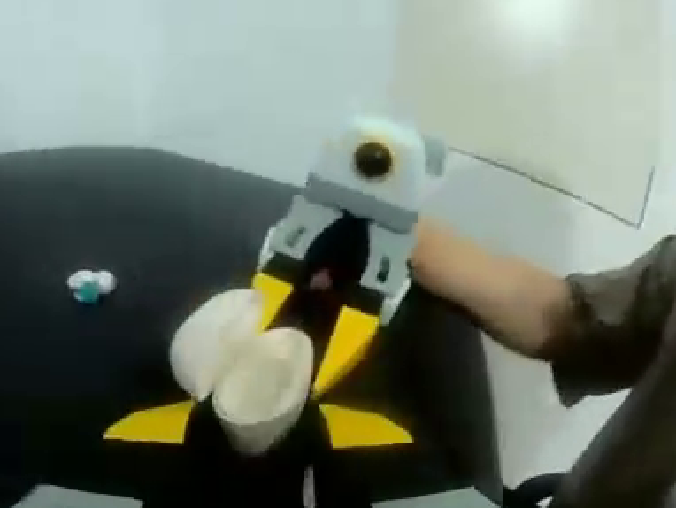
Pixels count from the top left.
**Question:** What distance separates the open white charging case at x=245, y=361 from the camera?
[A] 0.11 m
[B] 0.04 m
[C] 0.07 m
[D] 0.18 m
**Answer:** [A]

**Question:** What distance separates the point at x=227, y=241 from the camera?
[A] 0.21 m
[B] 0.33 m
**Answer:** [B]

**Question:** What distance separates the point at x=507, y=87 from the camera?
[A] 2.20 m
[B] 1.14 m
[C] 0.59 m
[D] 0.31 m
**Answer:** [C]

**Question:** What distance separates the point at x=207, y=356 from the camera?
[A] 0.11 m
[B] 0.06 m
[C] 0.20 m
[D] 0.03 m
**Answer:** [A]

